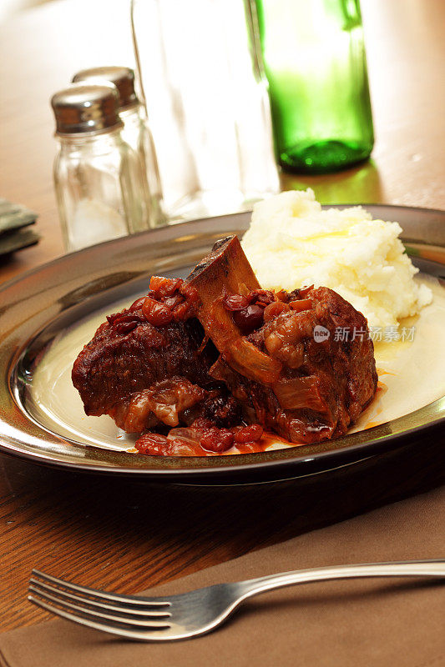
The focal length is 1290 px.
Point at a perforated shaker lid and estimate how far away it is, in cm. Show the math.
Location: (86, 108)
Endpoints: (54, 112), (118, 104)
Span in pixels = sqrt((118 - 54)^2 + (112 - 104)^2) = 64 px
True span: about 3.5 cm
Distance = focal length * true span / span in pixels = 1290 * 3.5 / 64 = 70.5 cm
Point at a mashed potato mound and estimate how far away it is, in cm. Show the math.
Location: (334, 255)
Endpoints: (252, 218), (431, 298)
Span in pixels = sqrt((431 - 252)^2 + (298 - 218)^2) = 196 px
True span: about 9.2 cm
Distance = focal length * true span / span in pixels = 1290 * 9.2 / 196 = 60.6 cm
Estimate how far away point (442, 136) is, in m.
0.85
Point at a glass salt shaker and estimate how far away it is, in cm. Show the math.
Location: (94, 168)
Endpoints: (83, 84), (104, 239)
Span in pixels = sqrt((104 - 83)^2 + (239 - 84)^2) = 156 px
True span: about 9.0 cm
Distance = focal length * true span / span in pixels = 1290 * 9.0 / 156 = 74.4 cm
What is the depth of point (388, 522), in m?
0.46
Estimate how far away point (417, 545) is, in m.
0.45
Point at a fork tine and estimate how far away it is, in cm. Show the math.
Location: (93, 602)
Endpoints: (29, 585), (169, 615)
Span in pixels = sqrt((169 - 29)^2 + (615 - 585)^2) = 143 px
True span: about 4.8 cm
Distance = focal length * true span / span in pixels = 1290 * 4.8 / 143 = 43.3 cm
